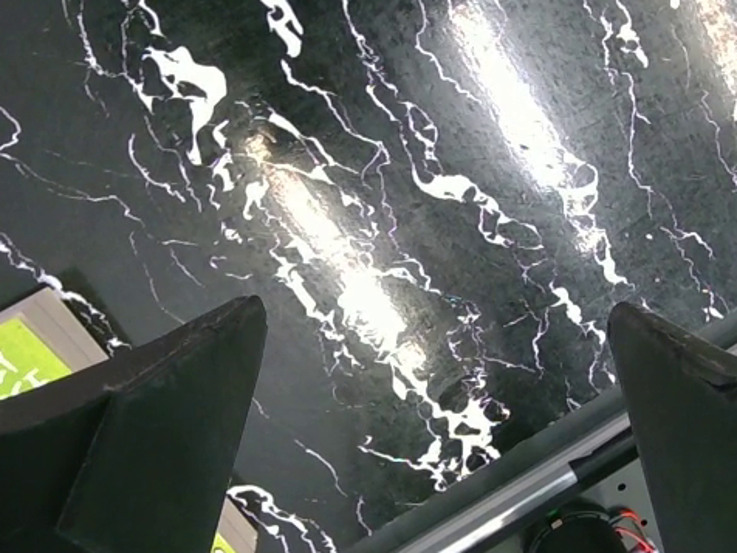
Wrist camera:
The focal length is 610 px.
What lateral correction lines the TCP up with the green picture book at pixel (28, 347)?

Close to 7.8 inches to the left.

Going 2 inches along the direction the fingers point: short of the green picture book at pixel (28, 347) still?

Yes.

